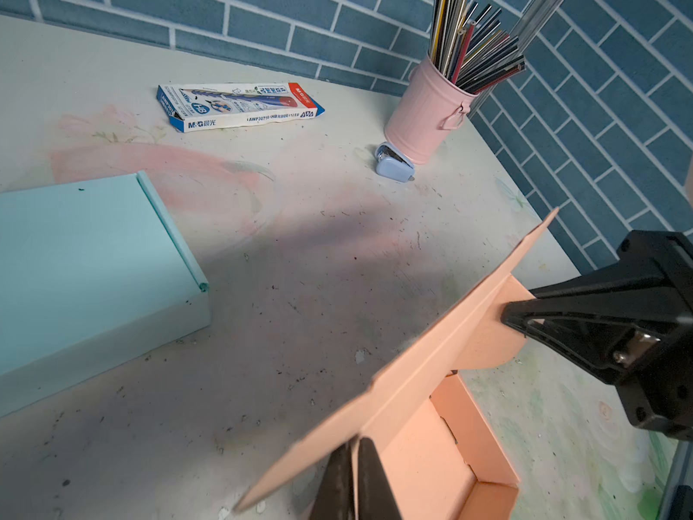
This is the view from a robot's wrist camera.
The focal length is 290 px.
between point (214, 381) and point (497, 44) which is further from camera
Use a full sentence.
Of point (214, 381) and point (497, 44), the one with the larger depth is point (497, 44).
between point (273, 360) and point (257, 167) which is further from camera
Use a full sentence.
Of point (273, 360) and point (257, 167), the one with the larger depth is point (257, 167).
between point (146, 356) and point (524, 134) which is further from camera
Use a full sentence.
Of point (146, 356) and point (524, 134), the one with the larger depth is point (524, 134).
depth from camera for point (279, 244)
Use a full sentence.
The range from the camera to point (279, 244) is 30 cm.
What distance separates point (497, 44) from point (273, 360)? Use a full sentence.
The distance from point (497, 44) to point (273, 360) is 50 cm.
